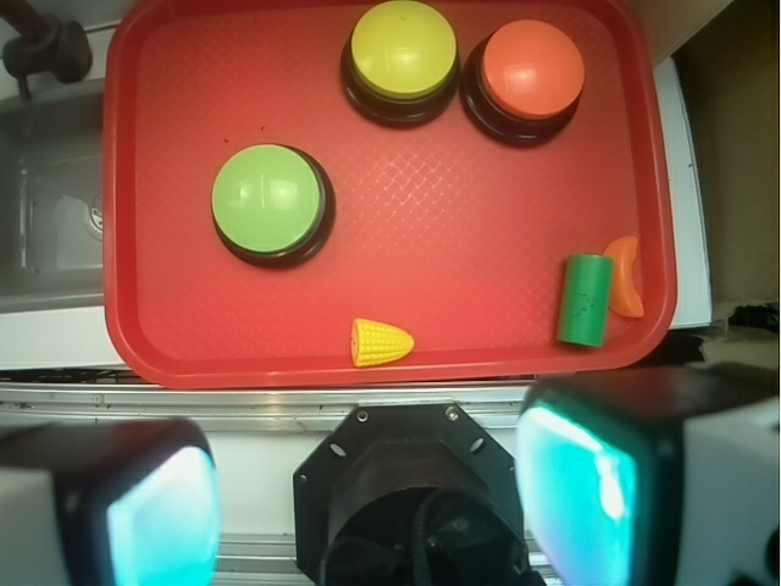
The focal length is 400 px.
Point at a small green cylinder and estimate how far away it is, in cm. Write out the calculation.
Position in the image: (590, 271)
Endpoints: (579, 345), (591, 255)
Apparent size = √((591 - 579)² + (345 - 255)²) = 91 px
Real size ≈ 6.3 cm
Depth = focal length · real size / apparent size = 400 · 6.3 / 91 = 27.7 cm
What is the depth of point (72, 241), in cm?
30.8
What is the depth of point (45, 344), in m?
0.303
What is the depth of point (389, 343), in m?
0.290
